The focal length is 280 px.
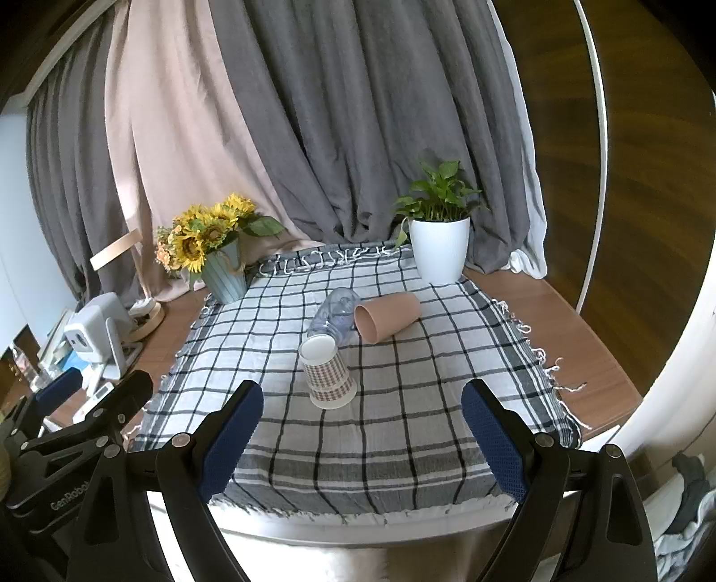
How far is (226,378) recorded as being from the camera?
0.459 meters

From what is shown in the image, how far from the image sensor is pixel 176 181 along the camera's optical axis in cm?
59.8

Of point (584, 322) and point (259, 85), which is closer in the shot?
point (584, 322)

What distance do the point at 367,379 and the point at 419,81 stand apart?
63.9 cm

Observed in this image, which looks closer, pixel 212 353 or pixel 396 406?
pixel 396 406

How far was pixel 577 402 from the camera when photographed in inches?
11.98

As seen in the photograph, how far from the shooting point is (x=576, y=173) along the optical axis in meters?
0.373

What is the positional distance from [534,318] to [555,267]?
170mm

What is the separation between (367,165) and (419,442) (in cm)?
58.8

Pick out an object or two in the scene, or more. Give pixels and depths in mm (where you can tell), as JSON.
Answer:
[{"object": "pink cup", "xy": [388, 317], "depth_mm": 464}, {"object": "clear plastic cup", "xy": [334, 319]}]

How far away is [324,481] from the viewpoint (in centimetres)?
28.9

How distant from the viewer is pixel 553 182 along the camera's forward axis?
0.460 meters

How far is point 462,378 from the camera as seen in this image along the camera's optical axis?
1.286ft

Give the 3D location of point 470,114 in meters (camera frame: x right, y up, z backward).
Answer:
(0.238, 0.421, -0.459)

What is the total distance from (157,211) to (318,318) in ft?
2.130

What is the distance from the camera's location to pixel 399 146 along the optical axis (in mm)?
625

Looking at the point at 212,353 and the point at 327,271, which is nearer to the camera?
the point at 212,353

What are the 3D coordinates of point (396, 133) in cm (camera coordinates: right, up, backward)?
(9.0, 44.7, -60.2)
